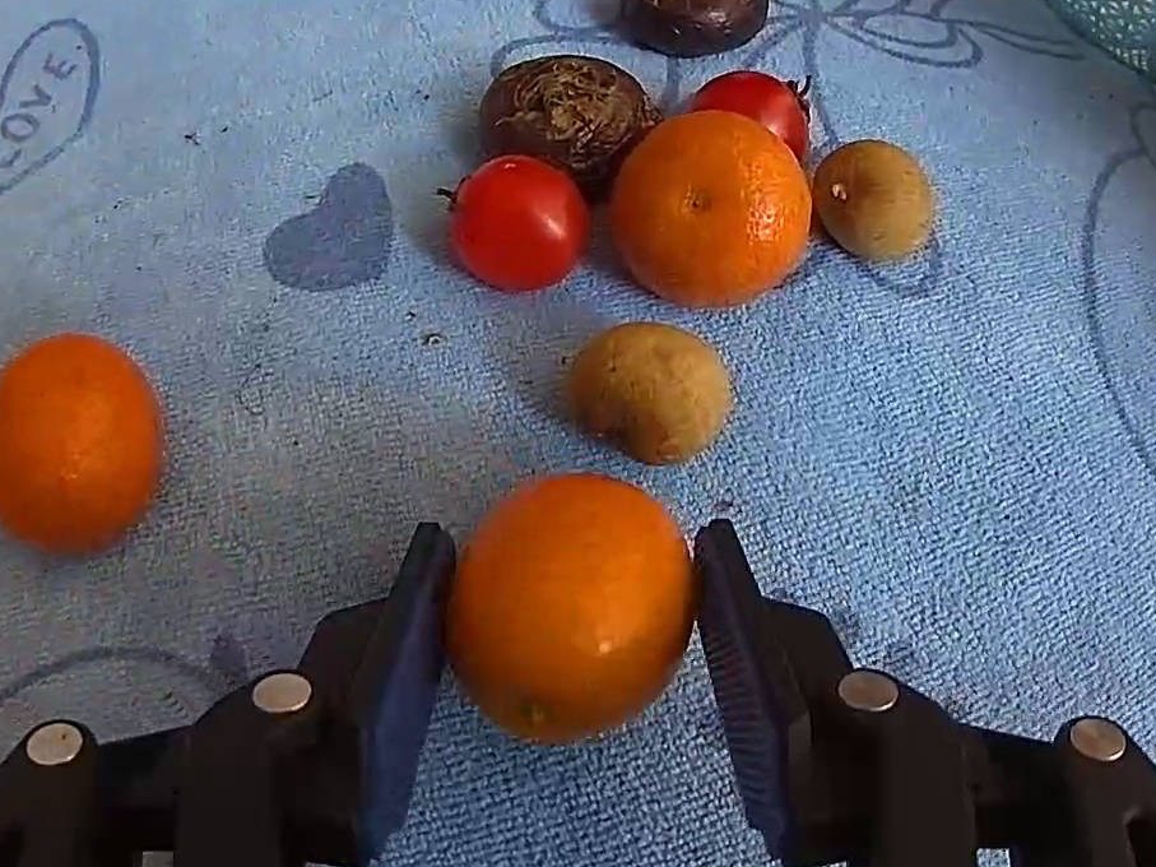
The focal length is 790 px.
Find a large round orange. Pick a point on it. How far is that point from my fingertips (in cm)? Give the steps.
Where the fingertips would meet: at (572, 547), depth: about 13.1 cm
Large round orange: at (570, 608), depth: about 9.9 cm
Forward = object depth - fingertip depth = 9.9 - 13.1 = -3.2 cm
Right of the fingertips: about 0.0 cm
Down from the fingertips: about 0.0 cm
Distance = sqrt(forward^2 + right^2 + down^2) = sqrt((-3.2)^2 + 0.0^2 + 0.0^2) = 3.2 cm
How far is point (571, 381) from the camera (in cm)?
13.8
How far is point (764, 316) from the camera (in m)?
0.164
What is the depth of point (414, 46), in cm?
20.9
